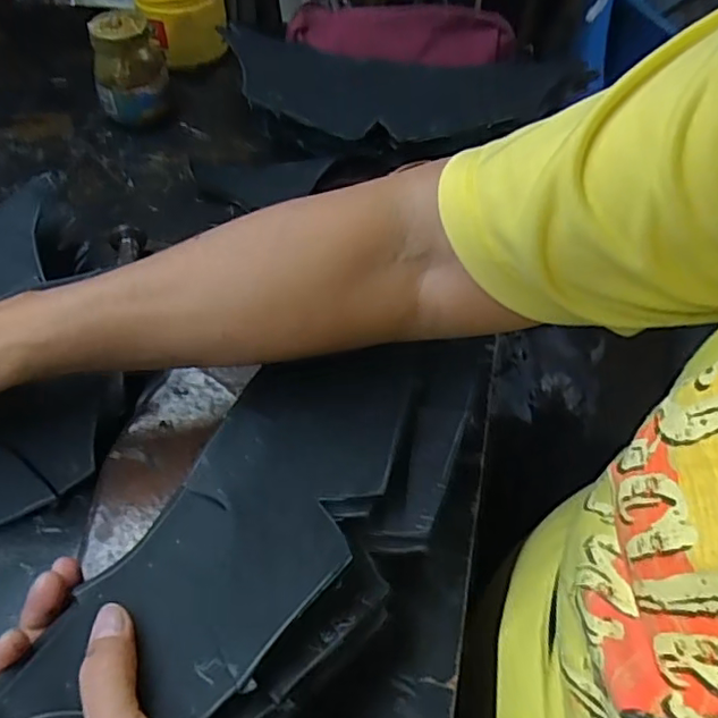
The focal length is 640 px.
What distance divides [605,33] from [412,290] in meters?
1.49

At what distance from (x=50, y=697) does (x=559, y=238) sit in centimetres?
27.0

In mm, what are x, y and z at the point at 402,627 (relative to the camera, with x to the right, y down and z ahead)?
(20, 135, 334)

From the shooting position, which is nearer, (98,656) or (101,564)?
(98,656)

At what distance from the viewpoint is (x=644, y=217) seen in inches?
9.47

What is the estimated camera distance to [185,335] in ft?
1.01

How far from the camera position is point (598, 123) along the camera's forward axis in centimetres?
24.3

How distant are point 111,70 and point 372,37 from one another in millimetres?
256

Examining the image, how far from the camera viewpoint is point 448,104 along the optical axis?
54.2 cm

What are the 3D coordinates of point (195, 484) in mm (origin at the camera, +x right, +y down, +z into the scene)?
(-83, 63, 317)

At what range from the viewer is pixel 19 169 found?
1.934 ft

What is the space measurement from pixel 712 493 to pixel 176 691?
211 millimetres

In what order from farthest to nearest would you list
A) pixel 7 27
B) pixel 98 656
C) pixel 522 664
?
pixel 7 27 → pixel 522 664 → pixel 98 656

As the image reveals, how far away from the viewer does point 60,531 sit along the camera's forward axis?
1.173 feet

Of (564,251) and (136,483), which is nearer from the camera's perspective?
(564,251)

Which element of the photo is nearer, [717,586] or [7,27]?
[717,586]

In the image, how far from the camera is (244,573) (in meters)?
0.29

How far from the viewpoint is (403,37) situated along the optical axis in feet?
2.06

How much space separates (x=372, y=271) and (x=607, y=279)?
0.335 ft

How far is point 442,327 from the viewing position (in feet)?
1.09

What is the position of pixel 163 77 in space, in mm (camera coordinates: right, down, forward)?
(-195, -280, 607)

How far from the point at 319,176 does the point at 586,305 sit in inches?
13.23

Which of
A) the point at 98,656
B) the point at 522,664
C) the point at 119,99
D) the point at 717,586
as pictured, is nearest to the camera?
the point at 717,586
